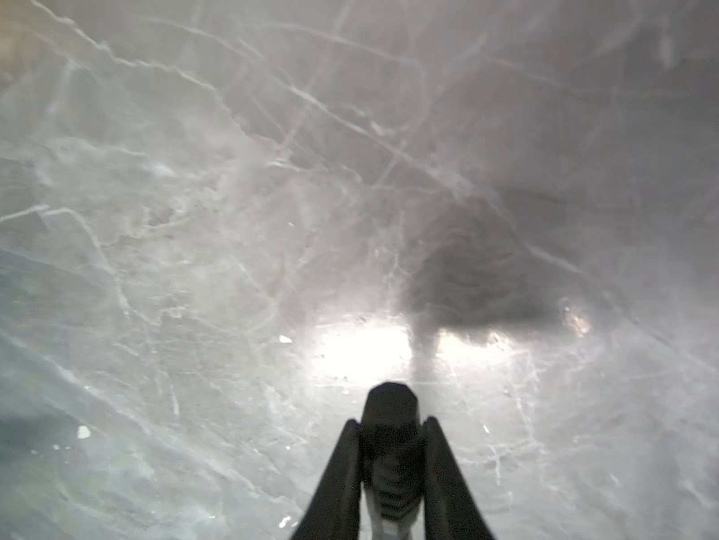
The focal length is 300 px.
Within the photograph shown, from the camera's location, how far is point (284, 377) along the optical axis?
15.3 cm

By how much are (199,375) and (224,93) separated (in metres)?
0.131

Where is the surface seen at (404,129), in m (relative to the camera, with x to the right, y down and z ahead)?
(0.016, -0.046, 0.104)

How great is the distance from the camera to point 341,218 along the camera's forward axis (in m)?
0.121

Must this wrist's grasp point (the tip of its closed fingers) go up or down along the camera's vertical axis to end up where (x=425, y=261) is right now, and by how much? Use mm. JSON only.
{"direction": "up", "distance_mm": 51}

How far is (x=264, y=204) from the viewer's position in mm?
130

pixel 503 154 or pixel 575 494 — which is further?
pixel 575 494

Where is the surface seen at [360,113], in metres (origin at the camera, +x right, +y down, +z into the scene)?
(0.001, -0.053, 0.107)

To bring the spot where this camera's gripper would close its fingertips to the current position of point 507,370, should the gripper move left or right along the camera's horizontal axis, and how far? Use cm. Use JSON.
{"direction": "right", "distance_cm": 5.1}

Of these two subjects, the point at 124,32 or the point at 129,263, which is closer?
the point at 124,32

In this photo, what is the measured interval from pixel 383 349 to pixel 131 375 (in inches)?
6.09

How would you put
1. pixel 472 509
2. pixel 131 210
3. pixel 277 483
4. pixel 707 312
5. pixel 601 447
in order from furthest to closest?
pixel 277 483, pixel 131 210, pixel 601 447, pixel 707 312, pixel 472 509

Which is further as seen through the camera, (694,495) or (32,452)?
(32,452)

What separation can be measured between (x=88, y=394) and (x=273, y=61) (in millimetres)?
220

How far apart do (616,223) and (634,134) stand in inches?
1.01

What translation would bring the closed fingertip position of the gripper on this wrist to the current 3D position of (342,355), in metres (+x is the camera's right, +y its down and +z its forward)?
(-0.015, -0.012, 0.044)

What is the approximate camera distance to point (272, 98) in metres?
0.116

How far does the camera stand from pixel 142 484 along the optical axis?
0.713ft

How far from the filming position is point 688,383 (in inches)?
3.82

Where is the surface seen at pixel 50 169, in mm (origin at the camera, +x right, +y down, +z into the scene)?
(-152, -47, 163)

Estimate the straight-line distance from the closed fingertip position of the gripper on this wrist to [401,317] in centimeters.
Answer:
4.3

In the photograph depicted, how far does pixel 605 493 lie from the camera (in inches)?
4.65

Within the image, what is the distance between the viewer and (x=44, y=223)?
0.176m

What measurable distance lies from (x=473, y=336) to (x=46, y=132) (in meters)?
0.215

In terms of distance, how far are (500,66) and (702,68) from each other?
5.4cm

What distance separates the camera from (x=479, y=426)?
128 mm

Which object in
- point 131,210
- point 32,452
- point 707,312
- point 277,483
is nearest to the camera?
point 707,312
